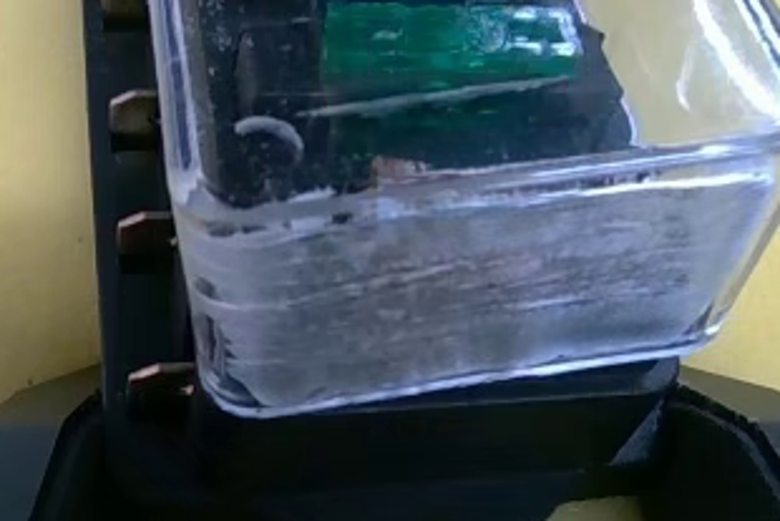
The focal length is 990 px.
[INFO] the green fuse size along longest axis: 19 mm
